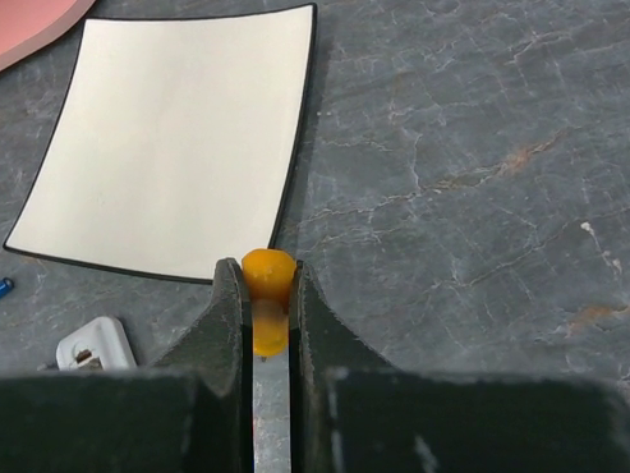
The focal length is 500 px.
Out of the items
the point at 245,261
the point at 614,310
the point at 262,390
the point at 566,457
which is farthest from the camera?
the point at 262,390

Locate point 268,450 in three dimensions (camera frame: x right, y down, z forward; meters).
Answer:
(-0.027, 0.126, 0.297)

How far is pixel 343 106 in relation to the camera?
0.355m

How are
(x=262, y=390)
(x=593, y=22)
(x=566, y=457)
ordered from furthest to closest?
(x=593, y=22) > (x=262, y=390) > (x=566, y=457)

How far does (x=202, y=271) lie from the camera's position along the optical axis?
320mm

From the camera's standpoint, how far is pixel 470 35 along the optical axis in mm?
348

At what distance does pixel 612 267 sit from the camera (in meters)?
0.285

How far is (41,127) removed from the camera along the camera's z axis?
42.0 centimetres

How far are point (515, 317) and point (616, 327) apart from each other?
0.049 meters

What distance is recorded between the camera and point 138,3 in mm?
438

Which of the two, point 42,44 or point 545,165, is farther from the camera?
point 42,44

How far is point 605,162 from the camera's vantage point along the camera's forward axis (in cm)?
30.3

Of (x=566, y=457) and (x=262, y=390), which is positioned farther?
(x=262, y=390)

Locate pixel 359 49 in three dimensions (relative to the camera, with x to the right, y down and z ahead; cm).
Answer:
(3.3, -13.9, 36.6)

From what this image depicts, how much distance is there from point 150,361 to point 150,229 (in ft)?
0.296

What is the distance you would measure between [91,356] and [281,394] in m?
0.129

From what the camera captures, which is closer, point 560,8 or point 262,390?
point 262,390

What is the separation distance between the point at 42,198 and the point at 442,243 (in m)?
0.297

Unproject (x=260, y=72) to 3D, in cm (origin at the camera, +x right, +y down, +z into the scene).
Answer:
(-4.1, -12.2, 36.5)

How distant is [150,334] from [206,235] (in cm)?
7.8

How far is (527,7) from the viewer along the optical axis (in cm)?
34.5

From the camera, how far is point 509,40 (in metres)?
0.341

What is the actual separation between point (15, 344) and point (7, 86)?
250 mm
